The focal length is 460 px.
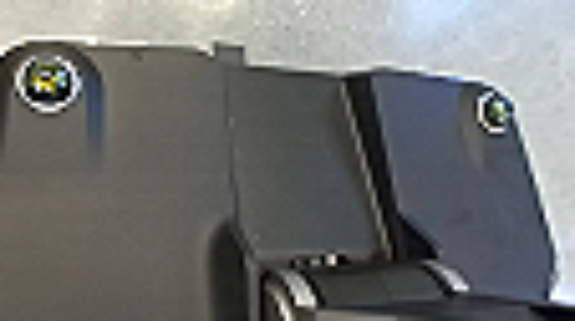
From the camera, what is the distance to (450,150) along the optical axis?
60.2 centimetres

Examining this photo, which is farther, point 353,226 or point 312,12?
point 312,12

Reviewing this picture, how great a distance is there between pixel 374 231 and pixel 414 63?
562 millimetres

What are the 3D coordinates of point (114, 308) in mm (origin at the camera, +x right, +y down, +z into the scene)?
(-149, 127, 383)

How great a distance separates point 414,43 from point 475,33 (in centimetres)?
18.8

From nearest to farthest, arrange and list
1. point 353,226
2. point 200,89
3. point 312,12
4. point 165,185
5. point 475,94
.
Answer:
1. point 165,185
2. point 200,89
3. point 353,226
4. point 475,94
5. point 312,12

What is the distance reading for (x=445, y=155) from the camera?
1.954 ft

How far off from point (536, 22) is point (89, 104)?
1.151 m

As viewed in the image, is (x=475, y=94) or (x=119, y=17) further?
(x=119, y=17)

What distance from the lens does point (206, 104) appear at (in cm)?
47.8

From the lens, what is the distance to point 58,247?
38.5cm

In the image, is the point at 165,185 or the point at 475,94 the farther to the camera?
the point at 475,94

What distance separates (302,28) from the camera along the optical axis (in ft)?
3.027

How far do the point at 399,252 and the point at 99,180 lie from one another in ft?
1.093

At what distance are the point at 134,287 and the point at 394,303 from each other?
0.720ft

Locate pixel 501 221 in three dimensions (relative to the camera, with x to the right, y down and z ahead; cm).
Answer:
(26.8, 7.7, 60.0)

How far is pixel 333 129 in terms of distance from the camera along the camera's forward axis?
1.924ft

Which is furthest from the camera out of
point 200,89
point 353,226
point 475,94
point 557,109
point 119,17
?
point 557,109

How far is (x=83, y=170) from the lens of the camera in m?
0.410

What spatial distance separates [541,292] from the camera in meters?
0.587

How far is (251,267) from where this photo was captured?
394mm

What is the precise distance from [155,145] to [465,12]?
916 millimetres

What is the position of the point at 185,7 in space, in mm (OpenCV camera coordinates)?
(-185, -277, 833)
